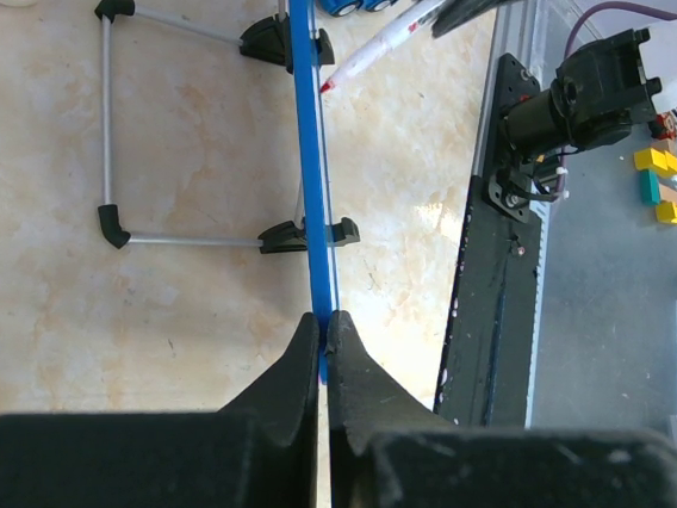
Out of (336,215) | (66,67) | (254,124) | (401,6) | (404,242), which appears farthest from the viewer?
(401,6)

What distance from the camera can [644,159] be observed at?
2.556 ft

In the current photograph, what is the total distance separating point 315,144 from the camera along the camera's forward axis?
15.6 cm

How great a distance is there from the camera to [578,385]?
569 mm

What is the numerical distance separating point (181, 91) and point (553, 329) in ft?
1.463

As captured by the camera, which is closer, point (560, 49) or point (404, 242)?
point (404, 242)

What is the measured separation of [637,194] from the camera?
2.511 feet

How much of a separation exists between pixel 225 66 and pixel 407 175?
7.28 inches

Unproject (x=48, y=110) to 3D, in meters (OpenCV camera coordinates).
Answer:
(-0.164, -0.081, 0.286)

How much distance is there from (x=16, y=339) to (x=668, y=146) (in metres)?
0.933

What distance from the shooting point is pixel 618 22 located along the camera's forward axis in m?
0.772

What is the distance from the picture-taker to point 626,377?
642 millimetres

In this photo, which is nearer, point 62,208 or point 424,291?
point 62,208

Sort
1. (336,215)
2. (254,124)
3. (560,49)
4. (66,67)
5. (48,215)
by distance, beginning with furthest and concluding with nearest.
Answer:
(560,49)
(336,215)
(254,124)
(66,67)
(48,215)

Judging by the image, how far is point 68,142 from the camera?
0.289 meters

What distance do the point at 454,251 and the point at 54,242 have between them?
0.339 metres

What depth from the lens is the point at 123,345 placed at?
288mm

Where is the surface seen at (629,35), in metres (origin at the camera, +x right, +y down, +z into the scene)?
(0.250, -0.188, 0.446)

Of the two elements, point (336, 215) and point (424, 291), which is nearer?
point (336, 215)

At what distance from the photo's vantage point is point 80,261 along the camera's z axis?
282 millimetres

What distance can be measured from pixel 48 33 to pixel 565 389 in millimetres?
556

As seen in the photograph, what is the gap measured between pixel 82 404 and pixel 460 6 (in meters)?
0.265

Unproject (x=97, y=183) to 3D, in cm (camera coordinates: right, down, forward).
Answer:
(-14.0, -4.1, 29.5)
